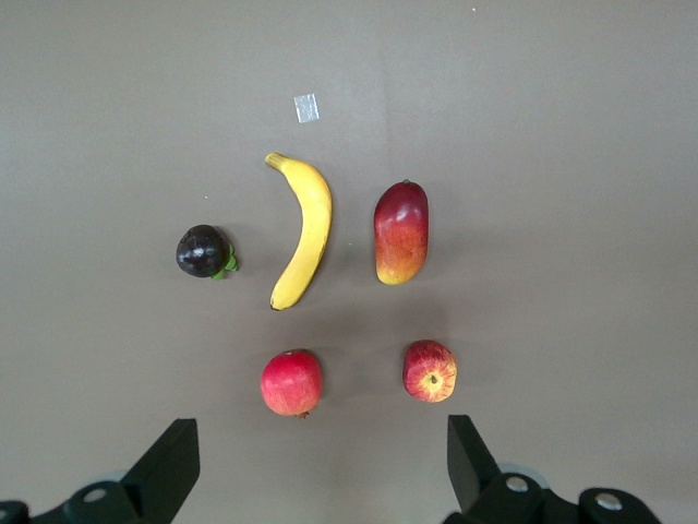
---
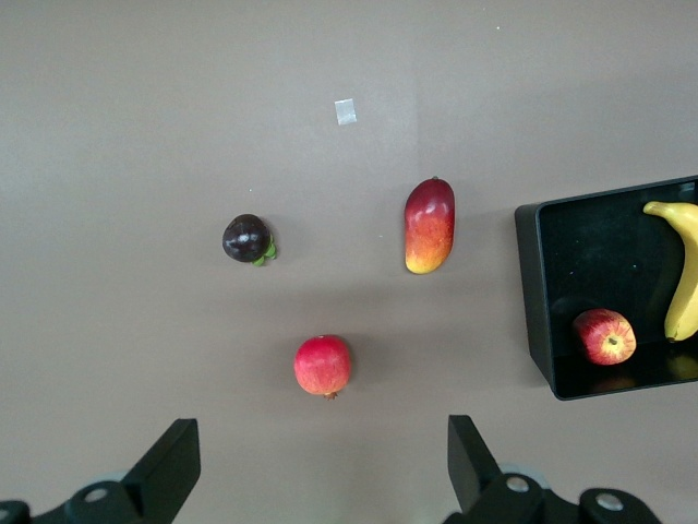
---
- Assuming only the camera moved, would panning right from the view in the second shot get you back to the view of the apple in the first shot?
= yes
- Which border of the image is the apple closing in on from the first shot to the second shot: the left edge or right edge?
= right edge
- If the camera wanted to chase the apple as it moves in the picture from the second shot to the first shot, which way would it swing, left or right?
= left
